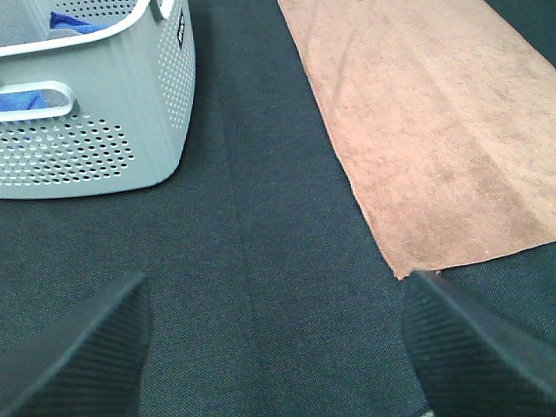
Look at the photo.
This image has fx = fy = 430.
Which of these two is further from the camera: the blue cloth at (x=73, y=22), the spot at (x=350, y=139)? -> blue cloth at (x=73, y=22)
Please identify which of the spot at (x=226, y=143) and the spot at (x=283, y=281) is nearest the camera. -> spot at (x=283, y=281)
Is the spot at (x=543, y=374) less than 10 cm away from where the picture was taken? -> Yes
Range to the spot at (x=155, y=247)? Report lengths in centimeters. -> 41.7
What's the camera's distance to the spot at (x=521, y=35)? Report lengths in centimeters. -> 63.4
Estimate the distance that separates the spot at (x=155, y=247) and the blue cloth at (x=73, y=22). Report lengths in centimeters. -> 43.6
